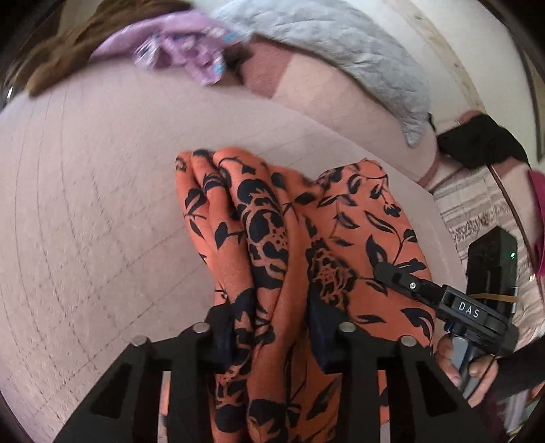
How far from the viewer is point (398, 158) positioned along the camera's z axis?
579mm

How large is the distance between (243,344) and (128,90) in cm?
36.7

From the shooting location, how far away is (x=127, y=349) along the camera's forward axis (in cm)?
5.8

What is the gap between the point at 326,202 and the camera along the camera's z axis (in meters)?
0.201

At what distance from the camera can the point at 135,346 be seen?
2.37 inches

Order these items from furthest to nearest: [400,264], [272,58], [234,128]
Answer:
[272,58] > [234,128] > [400,264]

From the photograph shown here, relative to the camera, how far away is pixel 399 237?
0.626 ft

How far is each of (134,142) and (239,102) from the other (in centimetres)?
22.2

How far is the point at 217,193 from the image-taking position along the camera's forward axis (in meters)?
0.126

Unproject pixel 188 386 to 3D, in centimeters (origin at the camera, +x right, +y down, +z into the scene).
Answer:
(-2.5, 4.6, 4.7)

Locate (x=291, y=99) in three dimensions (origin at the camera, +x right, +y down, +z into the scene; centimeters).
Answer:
(4.7, -32.2, 43.2)

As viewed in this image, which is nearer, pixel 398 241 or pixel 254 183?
pixel 254 183

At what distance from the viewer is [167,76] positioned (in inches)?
10.30

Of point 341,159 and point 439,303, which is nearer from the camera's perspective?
point 439,303

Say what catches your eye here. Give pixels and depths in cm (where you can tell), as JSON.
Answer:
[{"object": "lilac patterned garment", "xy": [184, 51]}, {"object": "pale pink bed cover", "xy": [85, 204]}, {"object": "brown garment", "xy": [58, 51]}, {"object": "grey quilted blanket", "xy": [341, 58], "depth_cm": 32.1}, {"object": "black cloth", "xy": [484, 143]}]

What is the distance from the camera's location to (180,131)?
226mm

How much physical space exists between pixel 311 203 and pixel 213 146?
0.472 ft

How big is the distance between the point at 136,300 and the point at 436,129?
3.939 feet
